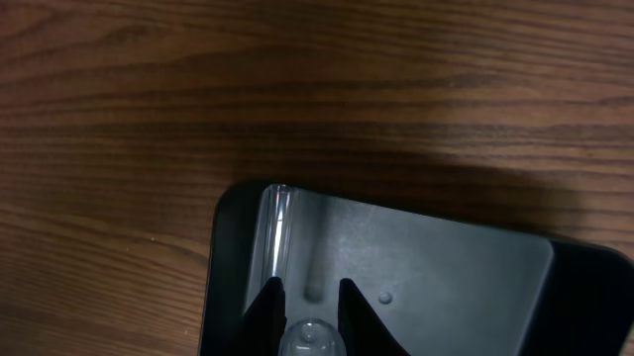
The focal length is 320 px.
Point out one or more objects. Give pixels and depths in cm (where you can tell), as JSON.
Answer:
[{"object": "black rectangular plastic tray", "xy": [447, 287], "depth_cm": 18.4}, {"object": "clear glass test tube", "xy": [311, 340]}, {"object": "brown wooden table", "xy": [296, 89], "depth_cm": 17.6}]

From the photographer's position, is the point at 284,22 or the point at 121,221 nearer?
the point at 284,22

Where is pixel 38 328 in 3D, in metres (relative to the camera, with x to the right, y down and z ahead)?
(-0.192, 0.105, 0.224)

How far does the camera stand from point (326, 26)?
0.169 m

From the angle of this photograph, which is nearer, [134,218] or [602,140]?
[602,140]

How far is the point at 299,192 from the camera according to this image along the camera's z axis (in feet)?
0.591

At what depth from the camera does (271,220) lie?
18.5cm

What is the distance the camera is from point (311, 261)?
0.615 feet

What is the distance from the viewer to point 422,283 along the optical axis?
0.185 meters

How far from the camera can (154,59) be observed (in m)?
0.182

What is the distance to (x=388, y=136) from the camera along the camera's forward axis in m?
0.176

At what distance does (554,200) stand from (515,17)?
9.8 centimetres

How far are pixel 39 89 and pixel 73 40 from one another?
3.9 centimetres

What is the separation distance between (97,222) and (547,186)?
267 millimetres

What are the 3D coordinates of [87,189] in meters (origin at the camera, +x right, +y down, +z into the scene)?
(-0.141, 0.006, 0.201)

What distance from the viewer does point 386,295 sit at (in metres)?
0.188

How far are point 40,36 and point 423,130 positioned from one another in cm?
22.8
